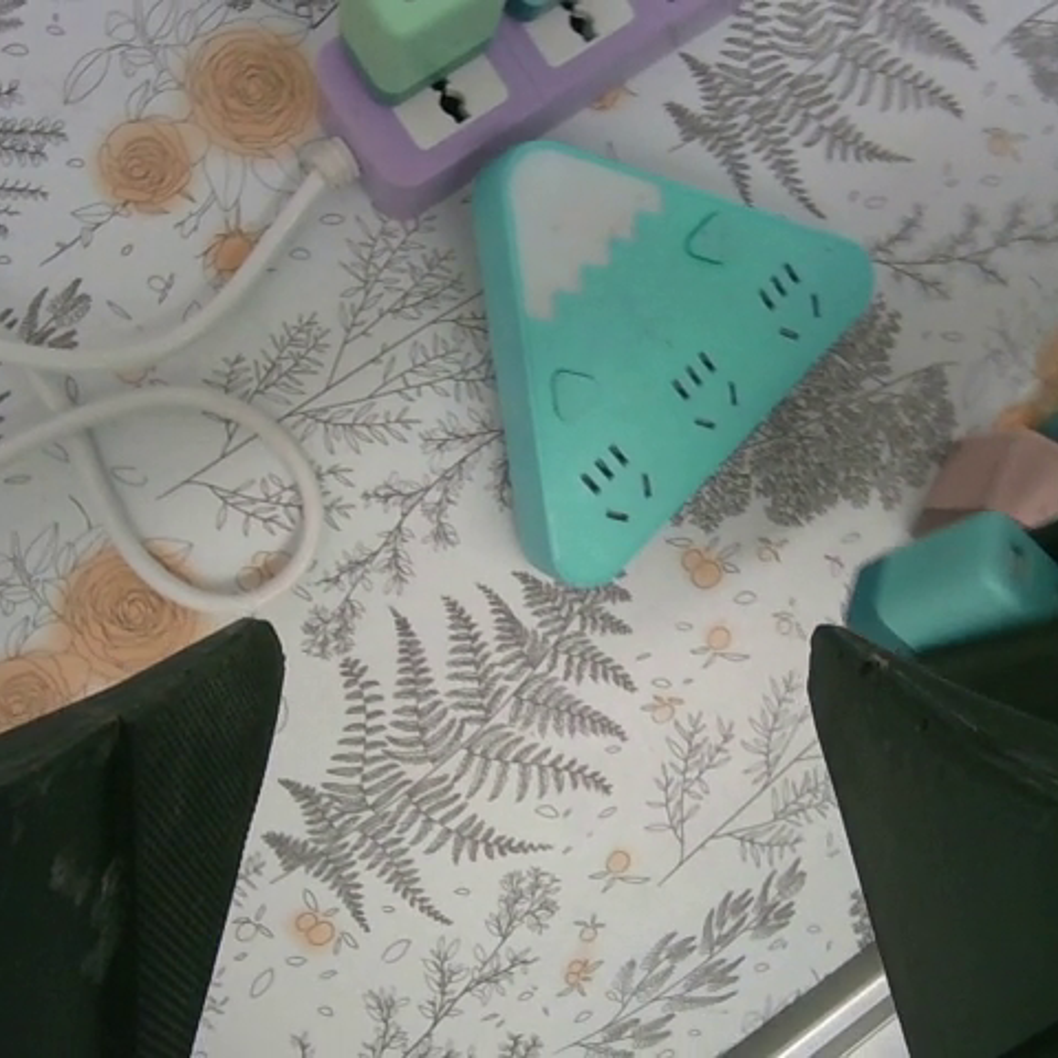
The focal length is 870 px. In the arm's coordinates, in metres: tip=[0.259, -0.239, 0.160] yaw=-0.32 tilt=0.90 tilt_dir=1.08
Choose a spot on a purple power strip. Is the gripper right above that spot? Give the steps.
Purple power strip: at (497, 100)
Going straight down, the gripper lands at: (453, 590)
Offset right in the picture: about 0.009 m
Offset up in the picture: about 0.153 m
Picture right, in the arm's axes = (cos(yaw), sin(yaw)) = (cos(-0.32), sin(-0.32)) = (0.949, -0.315)
Picture up, in the arm's axes = (-sin(yaw), cos(yaw)) = (0.315, 0.949)
Move = offset right * picture right + offset up * picture up = 0.009 * (0.949, -0.315) + 0.153 * (0.315, 0.949) = (0.057, 0.142) m
Target = tip + move = (0.259, -0.239) + (0.057, 0.142) = (0.316, -0.097) m
Distance to move = sqrt(0.057^2 + 0.142^2) = 0.153 m
Lined up (within 0.02 m)? 0.153 >= 0.02, so no
